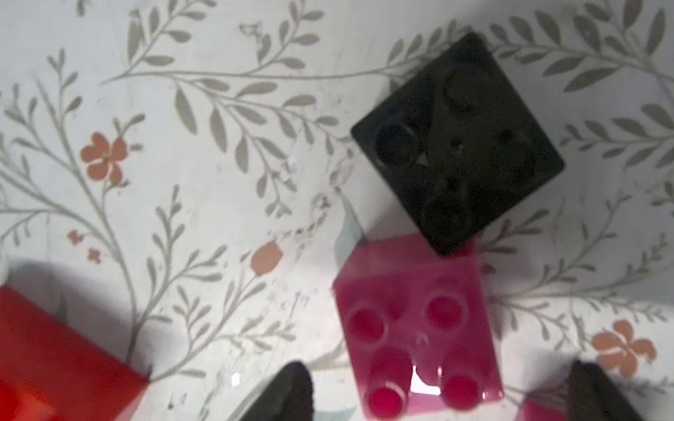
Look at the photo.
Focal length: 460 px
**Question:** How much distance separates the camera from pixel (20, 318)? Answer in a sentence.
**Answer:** The estimated depth of pixel (20, 318) from the camera is 15.3 cm.

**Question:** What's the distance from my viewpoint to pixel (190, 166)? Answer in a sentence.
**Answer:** The photo places pixel (190, 166) at a depth of 13.0 cm.

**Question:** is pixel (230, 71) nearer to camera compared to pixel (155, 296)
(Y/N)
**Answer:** Y.

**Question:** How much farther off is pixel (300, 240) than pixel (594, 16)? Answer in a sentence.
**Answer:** The offset in depth of pixel (300, 240) relative to pixel (594, 16) is 3.8 cm.

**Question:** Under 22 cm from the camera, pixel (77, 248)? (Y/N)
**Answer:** Y.

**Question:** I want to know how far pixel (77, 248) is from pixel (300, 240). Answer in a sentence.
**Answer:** The vector from pixel (77, 248) to pixel (300, 240) has a length of 6.2 cm.

